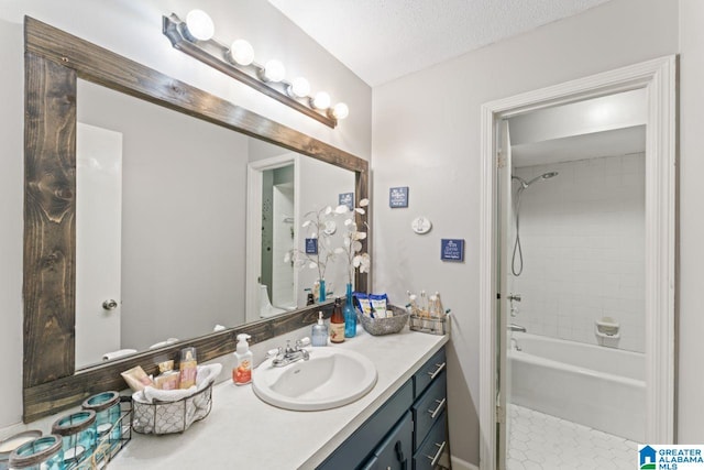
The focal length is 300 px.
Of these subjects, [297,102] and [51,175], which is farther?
[297,102]

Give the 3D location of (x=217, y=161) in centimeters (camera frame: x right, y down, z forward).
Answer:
(-53, -29, 115)

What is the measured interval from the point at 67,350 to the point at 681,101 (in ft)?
7.03

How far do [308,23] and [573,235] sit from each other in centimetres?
288

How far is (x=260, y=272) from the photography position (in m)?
1.32

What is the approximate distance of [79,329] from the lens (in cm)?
81

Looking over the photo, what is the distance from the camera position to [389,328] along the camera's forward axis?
160cm

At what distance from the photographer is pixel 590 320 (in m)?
2.69

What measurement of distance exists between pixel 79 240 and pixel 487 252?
162 cm

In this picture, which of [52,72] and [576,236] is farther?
[576,236]

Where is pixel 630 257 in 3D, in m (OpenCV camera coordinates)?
(2.41, 0.19, 2.55)

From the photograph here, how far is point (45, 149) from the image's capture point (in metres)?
0.73

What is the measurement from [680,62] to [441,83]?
0.95 m

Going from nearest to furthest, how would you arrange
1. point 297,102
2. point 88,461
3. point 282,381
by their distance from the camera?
point 88,461 < point 282,381 < point 297,102

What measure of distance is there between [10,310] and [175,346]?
41cm

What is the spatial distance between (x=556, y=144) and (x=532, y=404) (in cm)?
202

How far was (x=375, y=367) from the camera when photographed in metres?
1.22

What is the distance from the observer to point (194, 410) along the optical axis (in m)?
0.83

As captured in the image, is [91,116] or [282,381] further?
[282,381]

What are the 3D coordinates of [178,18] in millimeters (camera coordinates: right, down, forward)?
(-576, -720, 982)

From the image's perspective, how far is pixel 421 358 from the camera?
4.37 ft

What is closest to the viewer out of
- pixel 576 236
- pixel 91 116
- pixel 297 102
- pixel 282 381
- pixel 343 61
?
pixel 91 116

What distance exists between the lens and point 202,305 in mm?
1105
